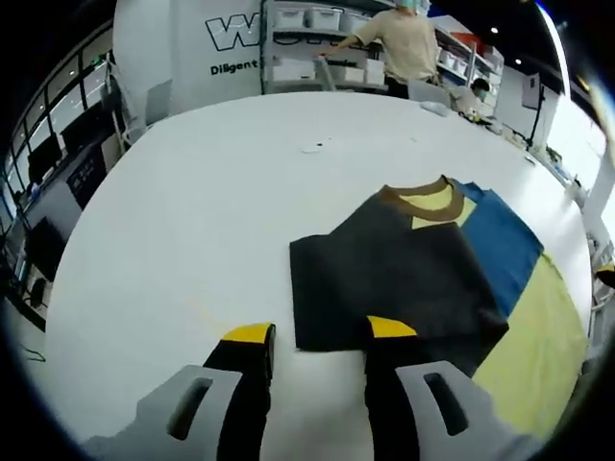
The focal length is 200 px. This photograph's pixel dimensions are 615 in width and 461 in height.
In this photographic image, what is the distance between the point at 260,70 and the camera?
1.729 metres

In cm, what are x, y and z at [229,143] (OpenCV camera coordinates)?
(-14.8, -15.6, 32.0)

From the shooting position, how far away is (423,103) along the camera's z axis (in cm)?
72.9

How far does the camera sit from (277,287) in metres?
0.143

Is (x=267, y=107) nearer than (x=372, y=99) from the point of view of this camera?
Yes

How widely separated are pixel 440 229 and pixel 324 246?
0.112m

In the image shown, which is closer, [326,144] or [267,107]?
[326,144]

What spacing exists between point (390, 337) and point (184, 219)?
213 millimetres

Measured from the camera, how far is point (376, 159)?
0.282m

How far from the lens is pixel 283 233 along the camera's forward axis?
17.9 cm

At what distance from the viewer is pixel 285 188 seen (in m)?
0.225

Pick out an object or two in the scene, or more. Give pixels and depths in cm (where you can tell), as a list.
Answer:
- blue band (500, 240)
- person (404, 43)
- white table (192, 211): 19.7 cm
- brown collar (415, 195): 21.9 cm

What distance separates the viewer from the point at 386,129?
0.396 metres

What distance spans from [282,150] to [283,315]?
24.6 centimetres

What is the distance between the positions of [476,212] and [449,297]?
0.152 metres

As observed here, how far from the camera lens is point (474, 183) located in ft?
0.803

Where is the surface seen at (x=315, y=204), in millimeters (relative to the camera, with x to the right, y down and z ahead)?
(4, -27, 207)

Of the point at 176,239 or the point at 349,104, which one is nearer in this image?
the point at 176,239
